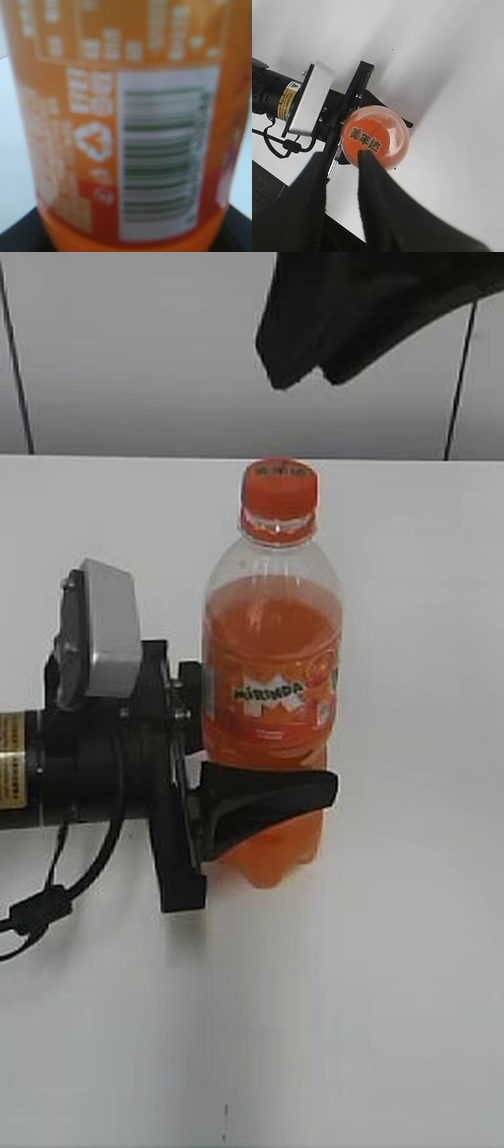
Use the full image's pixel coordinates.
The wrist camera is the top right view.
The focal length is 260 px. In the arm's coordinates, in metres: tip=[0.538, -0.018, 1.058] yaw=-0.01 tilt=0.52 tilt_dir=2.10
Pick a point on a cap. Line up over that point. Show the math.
Cap: at (368, 138)
Spot straight below the gripper: (363, 155)
Gap right in the picture ≈ 0.003 m
Gap up in the picture ≈ 0.011 m
Picture right, in the arm's axes = (cos(yaw), sin(yaw)) = (cos(-0.01), sin(-0.01)) = (1.000, -0.010)
Picture up, in the arm's axes = (-sin(yaw), cos(yaw)) = (0.010, 1.000)
Move = gap right · picture right + gap up · picture up = 0.003 · (1.000, -0.010) + 0.011 · (0.010, 1.000) = (0.003, 0.011) m
Goal = tip + move = (0.538, -0.018) + (0.003, 0.011) = (0.541, -0.007) m
Distance to move = √(0.003² + 0.011²) = 0.011 m
Lined up already (within 0.02 m)? 0.011 < 0.02, so yes
